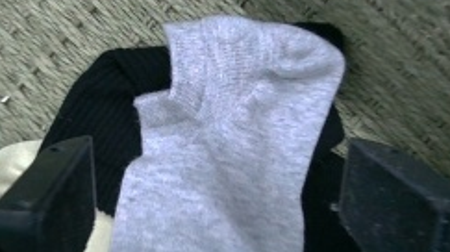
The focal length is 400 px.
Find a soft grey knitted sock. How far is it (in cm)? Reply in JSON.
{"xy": [206, 247], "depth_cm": 15.3}
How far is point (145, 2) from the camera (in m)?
0.194
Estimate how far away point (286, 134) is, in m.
0.156
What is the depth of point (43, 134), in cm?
19.8
